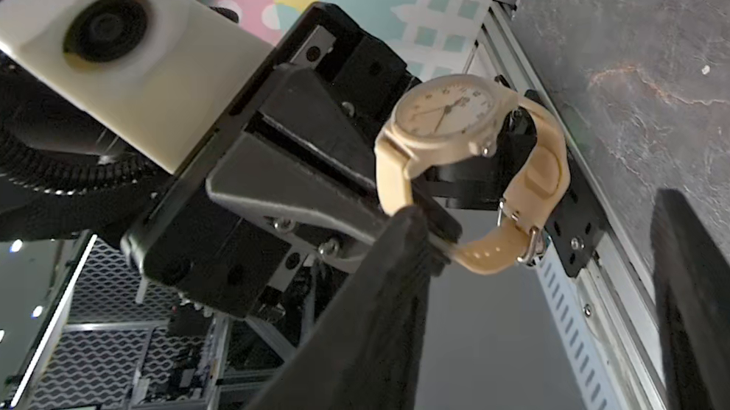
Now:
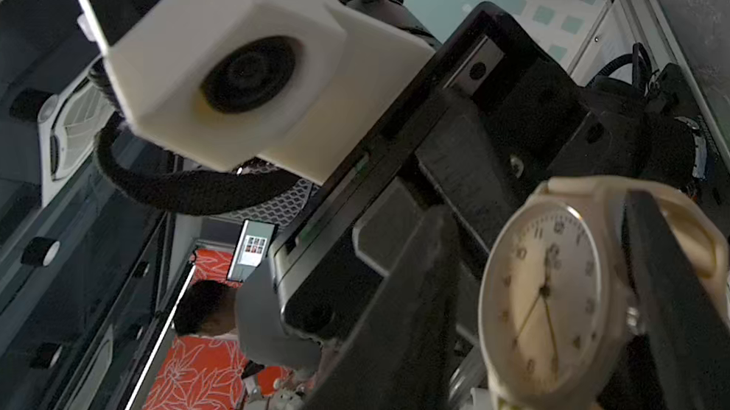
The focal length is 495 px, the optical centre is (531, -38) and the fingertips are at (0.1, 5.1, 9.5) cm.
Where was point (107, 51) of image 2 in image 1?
out of view
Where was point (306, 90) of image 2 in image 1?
[157, 47]
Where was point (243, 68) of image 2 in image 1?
[102, 24]
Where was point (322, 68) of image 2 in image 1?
[170, 29]
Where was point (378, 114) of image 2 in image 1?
[225, 102]
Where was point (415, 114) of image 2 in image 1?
[258, 91]
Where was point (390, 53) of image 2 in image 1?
[232, 41]
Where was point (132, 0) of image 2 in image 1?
out of view
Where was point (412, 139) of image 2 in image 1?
[256, 103]
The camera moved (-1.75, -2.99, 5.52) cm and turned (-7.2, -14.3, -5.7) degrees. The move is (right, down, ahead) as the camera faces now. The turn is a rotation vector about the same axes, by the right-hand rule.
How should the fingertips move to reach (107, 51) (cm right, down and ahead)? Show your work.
Match in image 1: out of view, so can't triangulate
Depth by eye ≈ 9.5 cm
Right of the camera = (x − centre x) × depth ÷ focal length = (107 − 531) × 9.5 ÷ 495 = -8.1 cm
Down from the camera = (y − centre y) × depth ÷ focal length = (51 − (-38)) × 9.5 ÷ 495 = 1.7 cm
Offset = (right, down, depth) − fingertips = (-8.1, 1.7, 9.5) − (0.1, 5.1, 9.5) = (-8.2, -3.4, 0.0) cm
Would the fingertips close on that exact spot? no
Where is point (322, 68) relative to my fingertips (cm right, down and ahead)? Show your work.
Match in image 1: (170, 29)
Lens distortion: small
With the camera's turn undone = (170, 29) rotated by (7.2, 14.3, 5.7) degrees = (333, -64)
Shift in y = -64 − 68 = -132 px
Pixels from centre = -64 − (-38) = -26 px
Depth = (focal length × move down − pixels from centre × move ahead) ÷ shift = (495 × (-2.99) − (-26) × 5.52) ÷ (-132) = (-1480.05 − (-143.52)) ÷ (-132) = -1336.53 ÷ (-132) = 10.1 cm
Right of the camera ≈ -4.3 cm
Down from the camera ≈ 2.0 cm
Offset = (right, down, depth) − fingertips = (-4.3, 2.0, 10.1) − (0.1, 5.1, 9.5) = (-4.4, -3.1, 0.6) cm
Would the fingertips close on that exact spot? no
